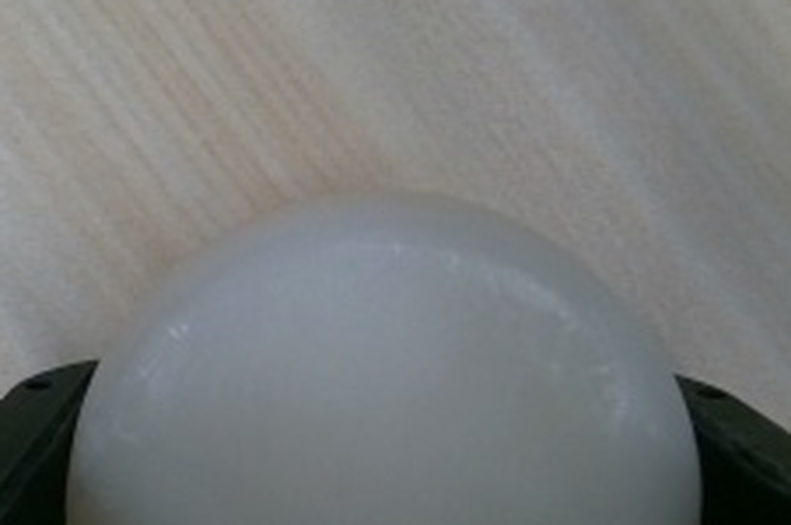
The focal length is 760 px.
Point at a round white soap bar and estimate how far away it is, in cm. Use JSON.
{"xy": [386, 467], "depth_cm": 7.1}
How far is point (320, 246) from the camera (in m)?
0.072
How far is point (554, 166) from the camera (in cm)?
10.3
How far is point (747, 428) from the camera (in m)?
0.079
